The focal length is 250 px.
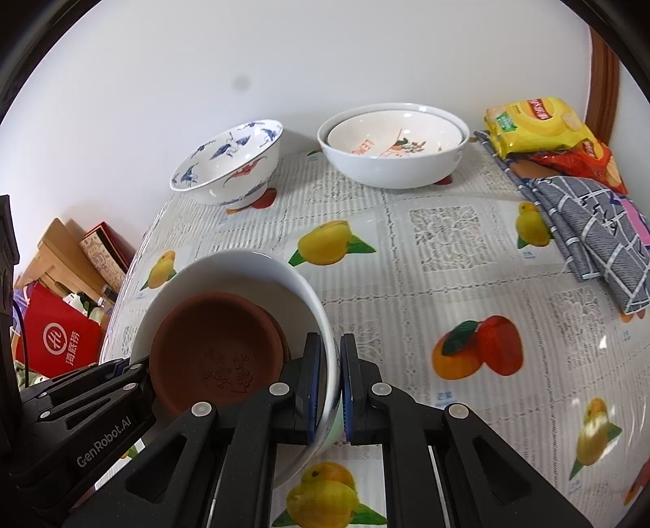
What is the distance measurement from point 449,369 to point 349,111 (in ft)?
1.187

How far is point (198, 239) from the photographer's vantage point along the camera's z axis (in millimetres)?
319

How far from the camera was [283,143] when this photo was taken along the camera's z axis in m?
0.392

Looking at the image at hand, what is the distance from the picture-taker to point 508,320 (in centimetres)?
17.4

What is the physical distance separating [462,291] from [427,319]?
0.043 meters

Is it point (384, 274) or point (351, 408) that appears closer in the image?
point (351, 408)

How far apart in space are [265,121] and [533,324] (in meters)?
0.432

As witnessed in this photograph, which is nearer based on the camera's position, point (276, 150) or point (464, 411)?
point (464, 411)

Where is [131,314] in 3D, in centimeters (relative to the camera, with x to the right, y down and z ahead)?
(-28.0, 5.2, 27.0)

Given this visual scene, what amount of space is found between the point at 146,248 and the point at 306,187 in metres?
0.295

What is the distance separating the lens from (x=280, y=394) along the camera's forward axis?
0.243 ft

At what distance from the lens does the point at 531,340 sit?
158mm

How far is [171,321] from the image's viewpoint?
0.368 feet

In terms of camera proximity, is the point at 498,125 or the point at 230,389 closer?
the point at 230,389

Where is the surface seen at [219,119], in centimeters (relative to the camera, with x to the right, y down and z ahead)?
(-19.4, -27.6, 34.3)

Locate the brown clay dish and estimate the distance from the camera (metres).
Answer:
(217,349), 0.125 metres

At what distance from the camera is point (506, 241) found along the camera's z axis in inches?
8.55

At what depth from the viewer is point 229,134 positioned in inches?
13.70
